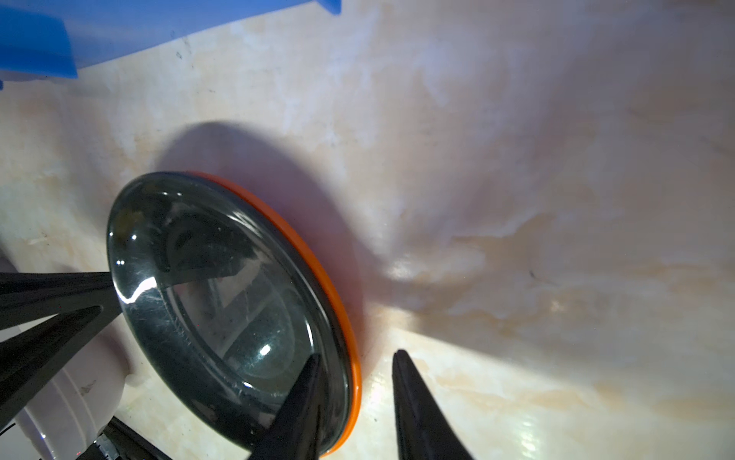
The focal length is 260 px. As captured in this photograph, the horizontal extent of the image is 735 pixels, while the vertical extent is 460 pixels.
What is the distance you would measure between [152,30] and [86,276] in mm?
138

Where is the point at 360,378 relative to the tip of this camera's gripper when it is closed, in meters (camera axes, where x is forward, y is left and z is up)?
(0.010, -0.002, -0.009)

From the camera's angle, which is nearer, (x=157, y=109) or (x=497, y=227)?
(x=497, y=227)

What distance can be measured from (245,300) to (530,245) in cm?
12.9

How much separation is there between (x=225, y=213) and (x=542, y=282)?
0.365ft

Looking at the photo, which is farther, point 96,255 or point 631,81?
point 96,255

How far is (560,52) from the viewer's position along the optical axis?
6.4 centimetres

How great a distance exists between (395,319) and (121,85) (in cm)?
17.9

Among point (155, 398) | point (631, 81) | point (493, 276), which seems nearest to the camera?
point (631, 81)

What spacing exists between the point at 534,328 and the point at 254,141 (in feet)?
0.409

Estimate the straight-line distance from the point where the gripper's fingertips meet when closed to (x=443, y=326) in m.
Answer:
0.037

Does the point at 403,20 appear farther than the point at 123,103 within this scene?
No

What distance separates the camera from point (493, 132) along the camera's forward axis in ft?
0.246

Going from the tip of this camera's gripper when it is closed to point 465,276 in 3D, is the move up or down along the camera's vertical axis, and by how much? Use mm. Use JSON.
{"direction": "up", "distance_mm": 32}

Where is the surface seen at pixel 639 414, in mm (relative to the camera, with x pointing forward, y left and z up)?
(80, -88, -57)

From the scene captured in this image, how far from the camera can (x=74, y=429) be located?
0.207 metres

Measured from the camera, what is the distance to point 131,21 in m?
0.117

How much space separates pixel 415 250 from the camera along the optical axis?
96mm

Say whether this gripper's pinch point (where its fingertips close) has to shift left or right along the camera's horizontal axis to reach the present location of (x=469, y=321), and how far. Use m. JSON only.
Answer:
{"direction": "right", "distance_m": 0.042}

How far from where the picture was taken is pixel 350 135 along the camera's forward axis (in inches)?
3.64

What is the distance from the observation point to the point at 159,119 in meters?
0.132

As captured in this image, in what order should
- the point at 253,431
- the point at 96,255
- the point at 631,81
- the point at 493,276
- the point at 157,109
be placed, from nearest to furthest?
1. the point at 631,81
2. the point at 493,276
3. the point at 157,109
4. the point at 253,431
5. the point at 96,255

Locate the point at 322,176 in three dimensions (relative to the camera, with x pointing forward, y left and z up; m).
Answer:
(0.102, 0.014, 0.016)

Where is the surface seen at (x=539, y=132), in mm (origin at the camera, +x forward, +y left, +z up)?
(71, -50, 22)

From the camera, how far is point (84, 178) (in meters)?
0.186

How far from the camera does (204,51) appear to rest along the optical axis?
0.108 metres
